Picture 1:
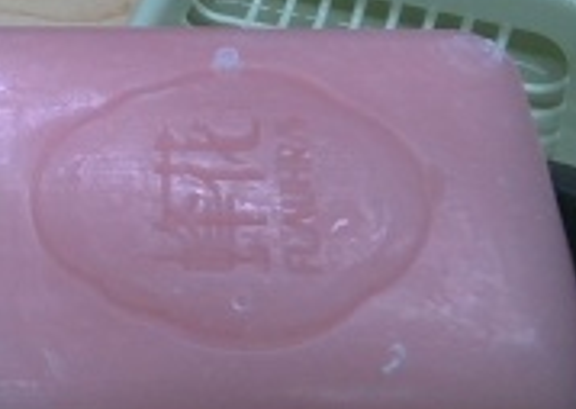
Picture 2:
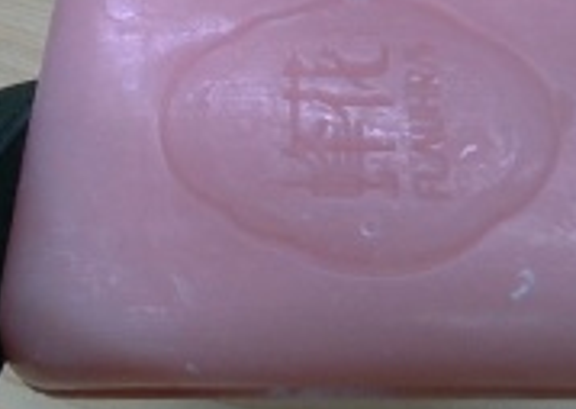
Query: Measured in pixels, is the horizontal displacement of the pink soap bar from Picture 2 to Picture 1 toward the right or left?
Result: left
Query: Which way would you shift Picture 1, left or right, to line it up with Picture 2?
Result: right
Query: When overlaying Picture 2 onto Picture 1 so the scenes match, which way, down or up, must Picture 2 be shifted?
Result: down
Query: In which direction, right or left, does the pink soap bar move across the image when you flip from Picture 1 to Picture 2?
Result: right
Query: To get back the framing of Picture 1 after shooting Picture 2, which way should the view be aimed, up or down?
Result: up
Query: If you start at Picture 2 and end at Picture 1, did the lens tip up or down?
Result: up
